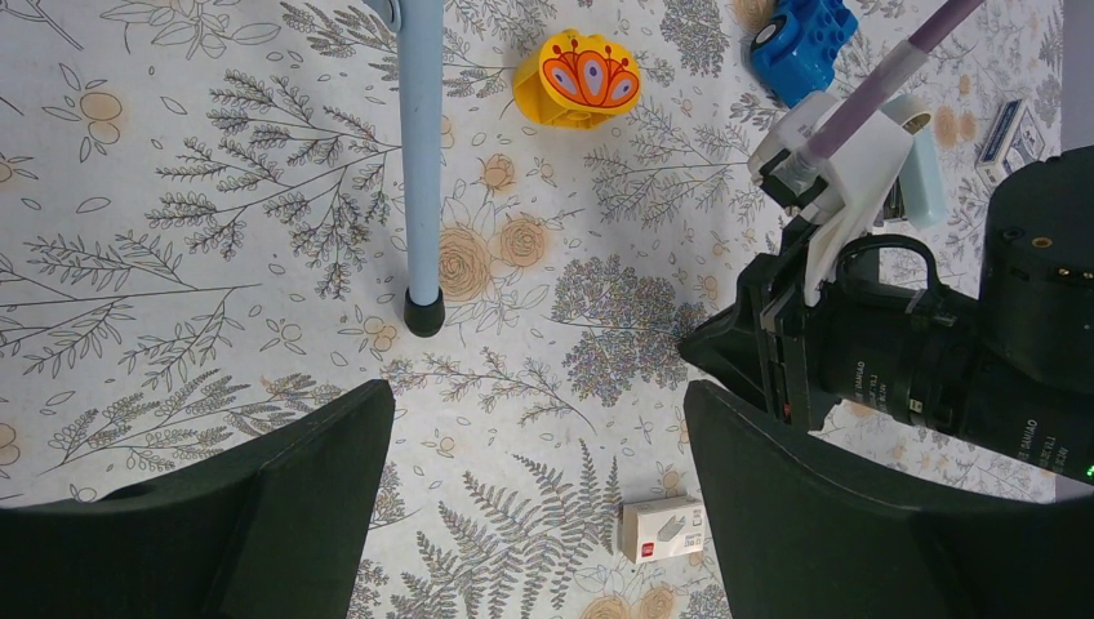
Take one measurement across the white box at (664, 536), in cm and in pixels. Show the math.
Real span ≈ 3.6 cm
Edges: (659, 499), (667, 558)
Span in pixels = √((667 − 659)² + (558 − 499)²) = 60 px
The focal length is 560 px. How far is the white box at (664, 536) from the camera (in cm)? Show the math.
Depth = focal length × real span / span in pixels = 560 × 3.6 / 60 = 33.6 cm
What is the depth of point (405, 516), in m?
0.279
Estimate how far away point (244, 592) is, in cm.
7.5
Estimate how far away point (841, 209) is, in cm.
21.2
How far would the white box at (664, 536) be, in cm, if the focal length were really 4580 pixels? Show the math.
Depth = focal length × real span / span in pixels = 4580 × 3.6 / 60 = 274.8 cm
